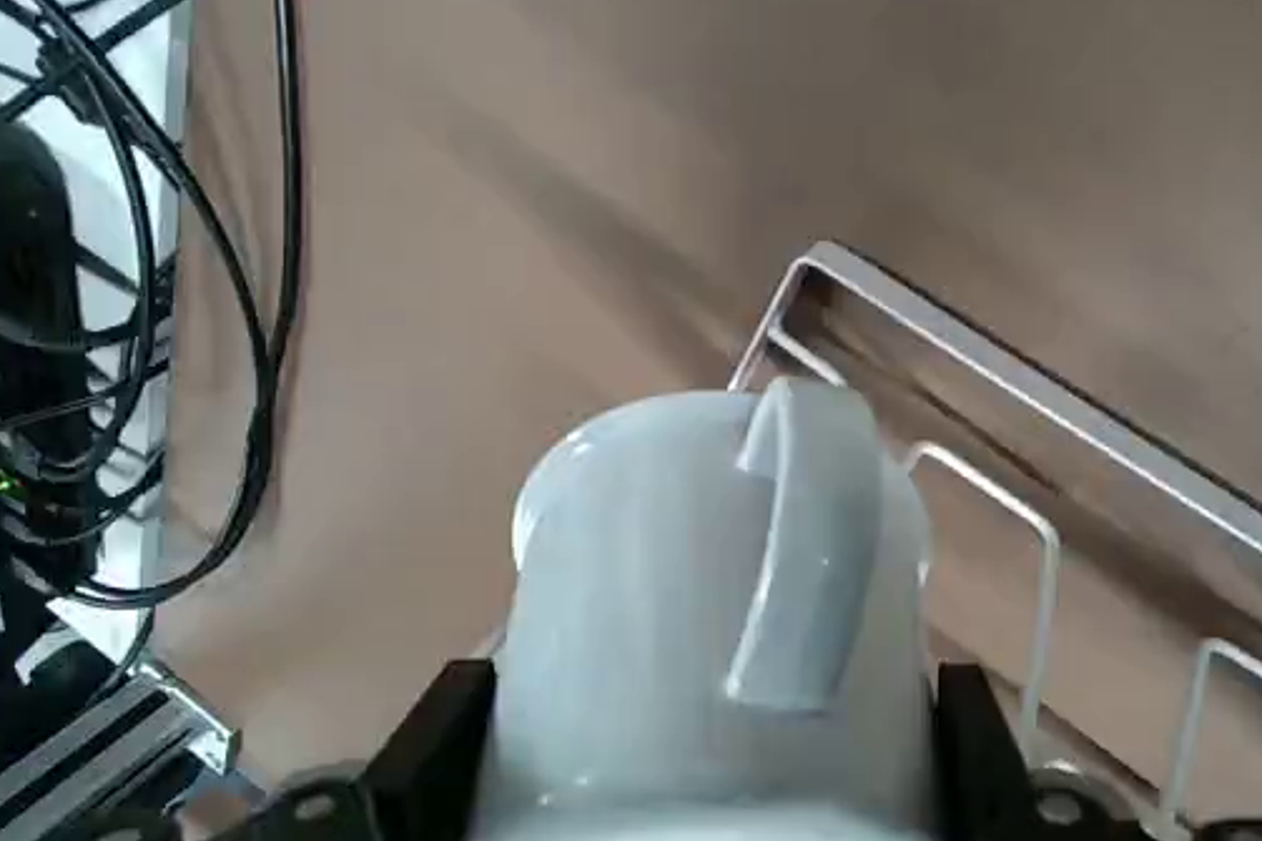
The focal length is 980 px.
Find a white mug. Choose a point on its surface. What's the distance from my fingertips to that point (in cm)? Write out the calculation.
Where the fingertips would meet: pixel (720, 695), depth ≈ 15.6 cm
White mug: pixel (708, 782), depth ≈ 11.0 cm
Forward = object depth − fingertip depth = 11.0 − 15.6 = -4.6 cm
Right of the fingertips ≈ 0.1 cm
Down from the fingertips ≈ -0.5 cm
Distance = √(forward² + right² + down²) = √((-4.6)² + 0.1² + (-0.5)²) = 4.6 cm
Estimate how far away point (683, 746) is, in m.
0.112
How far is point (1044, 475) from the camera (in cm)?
25.2
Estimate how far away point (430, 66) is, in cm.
28.3
